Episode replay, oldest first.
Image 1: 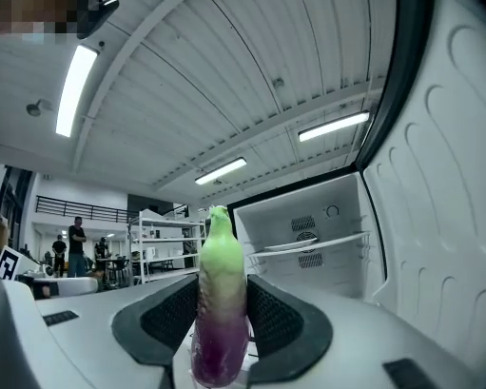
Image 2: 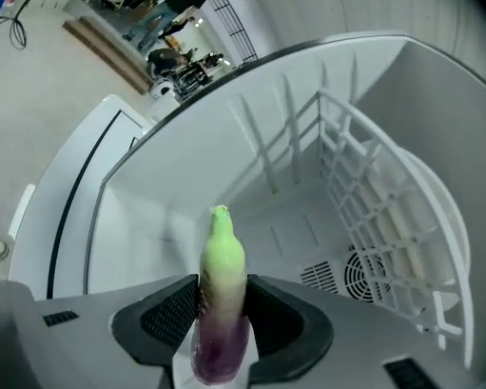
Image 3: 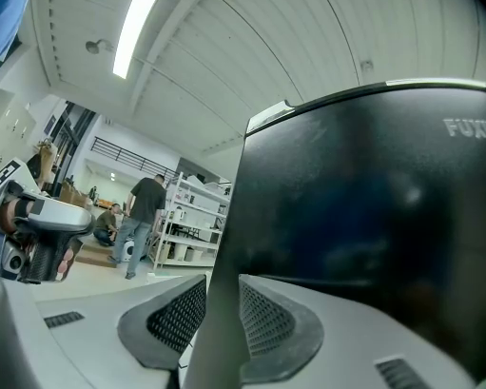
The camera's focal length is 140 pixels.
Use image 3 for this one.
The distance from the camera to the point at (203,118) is 94.3 inches.
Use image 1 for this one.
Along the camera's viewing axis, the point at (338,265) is 17.8 inches out.
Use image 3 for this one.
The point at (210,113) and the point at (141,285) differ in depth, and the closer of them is the point at (141,285).
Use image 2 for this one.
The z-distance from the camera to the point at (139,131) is 11.5 inches.
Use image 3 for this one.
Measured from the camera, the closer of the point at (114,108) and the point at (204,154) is the point at (114,108).
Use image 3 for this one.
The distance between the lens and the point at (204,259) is 136.5 inches.
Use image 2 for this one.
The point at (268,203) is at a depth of 9.8 inches.
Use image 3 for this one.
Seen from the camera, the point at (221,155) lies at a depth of 139.7 inches.
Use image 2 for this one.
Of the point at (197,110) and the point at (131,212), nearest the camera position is the point at (197,110).
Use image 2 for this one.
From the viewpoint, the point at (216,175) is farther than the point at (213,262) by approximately 4.0 inches.
